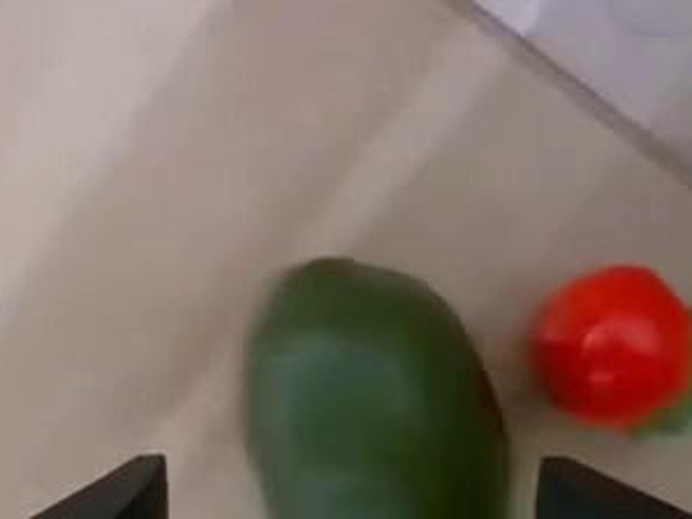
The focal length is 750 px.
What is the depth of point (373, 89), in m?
0.168
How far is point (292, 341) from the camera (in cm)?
13.6
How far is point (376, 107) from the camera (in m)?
0.169
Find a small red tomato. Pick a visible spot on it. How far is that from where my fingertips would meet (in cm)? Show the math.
Where the fingertips would meet: pixel (356, 482), depth ≈ 11.0 cm
Small red tomato: pixel (612, 344), depth ≈ 14.7 cm
Forward = object depth − fingertip depth = 14.7 − 11.0 = 3.7 cm
Right of the fingertips ≈ 5.4 cm
Down from the fingertips ≈ -2.1 cm
Straight-line distance = √(forward² + right² + down²) = √(3.7² + 5.4² + (-2.1)²) = 6.9 cm
